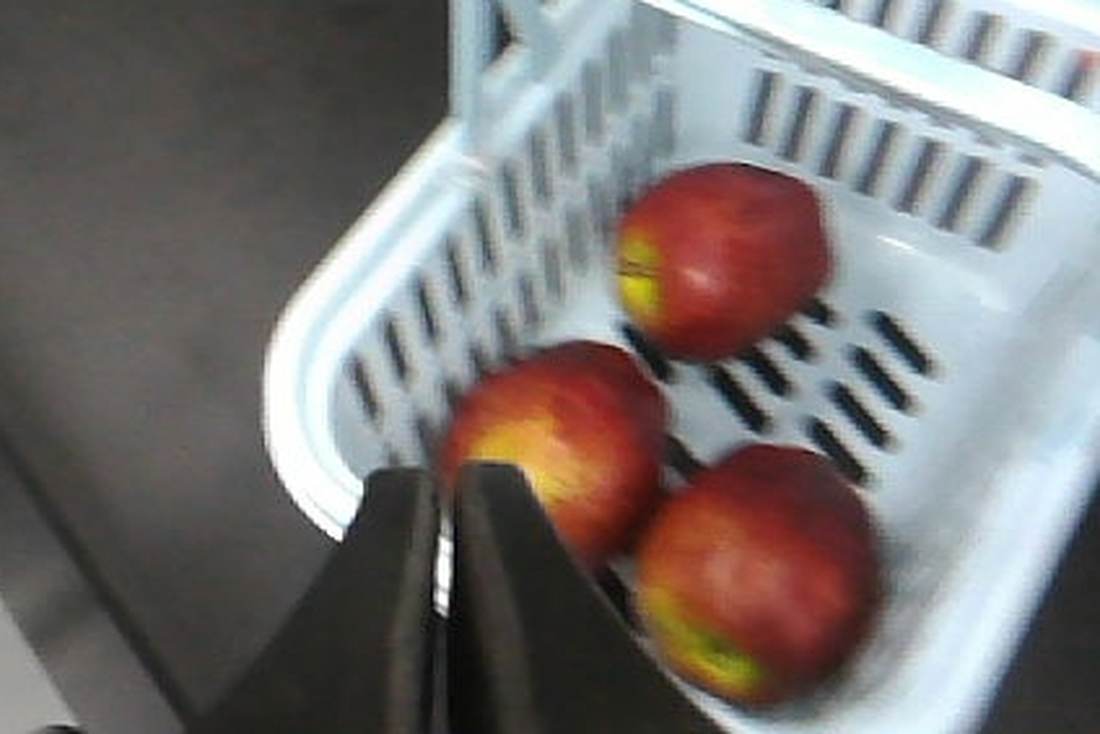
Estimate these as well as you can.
Prompt: Ignore everything else; how wide is the apples?
Response: 77mm

Prompt: Compute the depth of the apples in camera coordinates.
Response: 448mm

